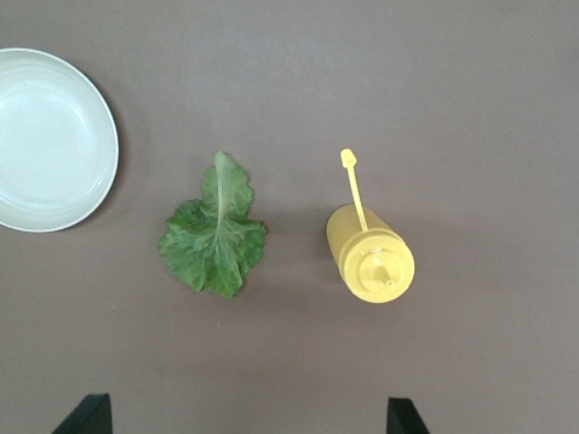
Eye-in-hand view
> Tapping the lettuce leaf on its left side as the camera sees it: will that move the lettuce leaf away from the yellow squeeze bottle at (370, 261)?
no
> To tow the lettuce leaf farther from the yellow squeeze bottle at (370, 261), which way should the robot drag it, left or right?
left
